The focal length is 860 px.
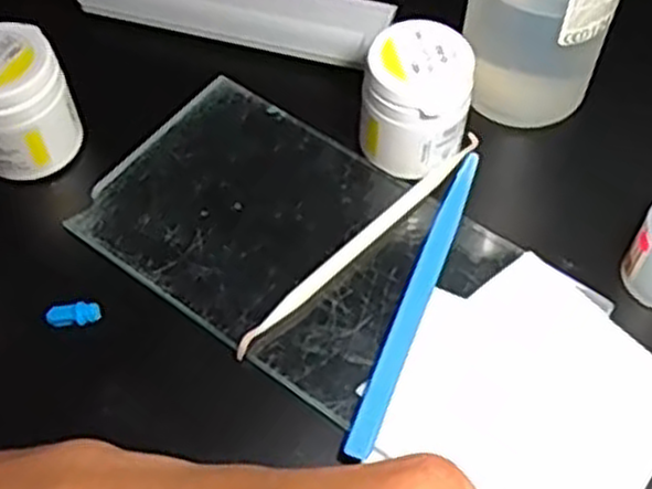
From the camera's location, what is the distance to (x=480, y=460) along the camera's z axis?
304 mm

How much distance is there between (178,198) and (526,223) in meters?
0.19

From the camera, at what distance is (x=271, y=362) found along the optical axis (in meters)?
0.32

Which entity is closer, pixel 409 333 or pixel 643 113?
pixel 409 333

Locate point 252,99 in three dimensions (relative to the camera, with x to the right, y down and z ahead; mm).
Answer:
(-34, -66, 393)

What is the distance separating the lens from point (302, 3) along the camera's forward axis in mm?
434

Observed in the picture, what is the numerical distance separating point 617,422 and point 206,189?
18.4 cm

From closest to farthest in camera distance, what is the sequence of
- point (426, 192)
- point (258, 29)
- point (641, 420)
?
point (641, 420) < point (426, 192) < point (258, 29)

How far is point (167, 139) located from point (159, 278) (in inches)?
2.79

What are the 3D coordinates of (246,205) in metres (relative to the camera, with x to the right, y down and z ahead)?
(-0.033, -0.016, 0.359)

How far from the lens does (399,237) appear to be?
350mm

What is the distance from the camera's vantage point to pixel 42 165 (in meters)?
0.36

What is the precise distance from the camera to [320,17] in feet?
1.42

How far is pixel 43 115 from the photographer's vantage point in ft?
1.13

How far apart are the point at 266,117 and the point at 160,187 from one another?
59 mm

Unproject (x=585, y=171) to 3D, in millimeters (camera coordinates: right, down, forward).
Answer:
(137, -39, 455)

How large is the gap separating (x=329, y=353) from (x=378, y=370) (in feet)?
0.07

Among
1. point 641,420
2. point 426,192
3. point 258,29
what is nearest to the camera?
point 641,420

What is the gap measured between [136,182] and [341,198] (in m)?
0.09

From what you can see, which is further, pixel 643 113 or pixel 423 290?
pixel 643 113

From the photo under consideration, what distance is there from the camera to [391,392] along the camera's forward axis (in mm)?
312

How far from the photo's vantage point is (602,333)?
330 mm
